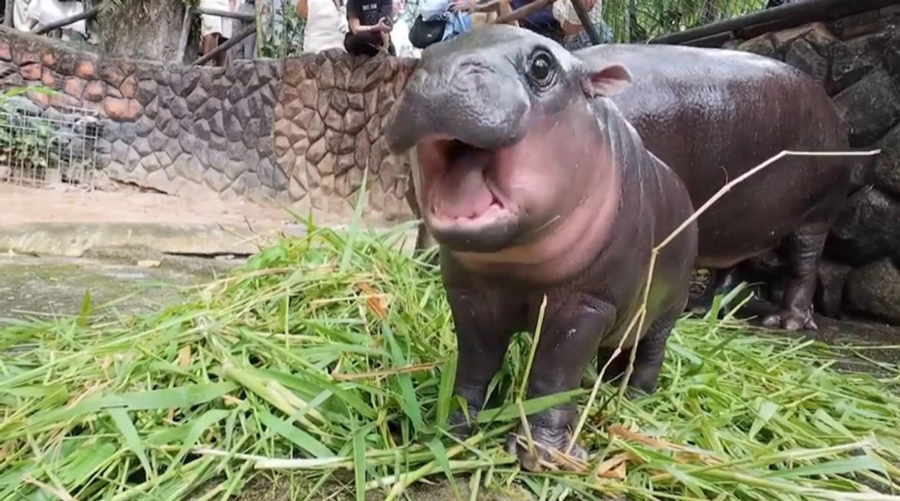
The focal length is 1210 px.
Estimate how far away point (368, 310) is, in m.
1.572
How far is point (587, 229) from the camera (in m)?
1.176
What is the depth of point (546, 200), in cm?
110.8
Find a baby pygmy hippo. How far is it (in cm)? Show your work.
Location: (540, 216)
Edge pixels: (486, 29), (583, 454)
Apparent span = √((583 - 486)² + (454 - 29)²) = 436 px
Actual span ≈ 42.0 cm
Distance from the camera = focal length · actual span / apparent span = 1210 · 42.0 / 436 = 116.6 cm
